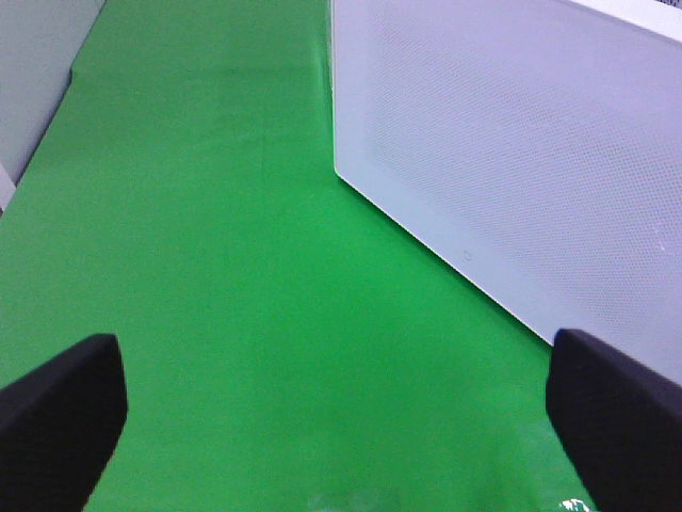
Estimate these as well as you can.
Q: distance between point <485, 313> and point <645, 94>? (in mm) Reply in plain English. Just about 227 mm.
Depth reading at point <645, 94>? (in mm) Reply in plain English. Point <645, 94> sits about 270 mm away.
What's the depth to point <117, 53>? (in mm) Reply in plain English. The camera is 789 mm from point <117, 53>.
In terms of distance to the camera, which is greater: point <375, 219> or point <485, 313>? Reply in plain English. Point <375, 219>, I'd say.
does point <312, 209> sit further than 1100 mm away from the lens
(yes/no) no
